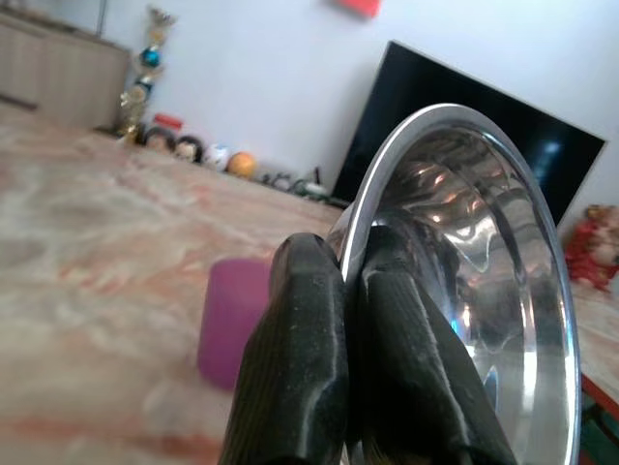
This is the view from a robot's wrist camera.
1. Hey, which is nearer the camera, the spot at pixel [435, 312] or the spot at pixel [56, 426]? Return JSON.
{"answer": "spot at pixel [435, 312]"}
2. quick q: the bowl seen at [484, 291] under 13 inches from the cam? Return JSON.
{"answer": true}
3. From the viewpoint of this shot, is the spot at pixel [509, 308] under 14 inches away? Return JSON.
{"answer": true}
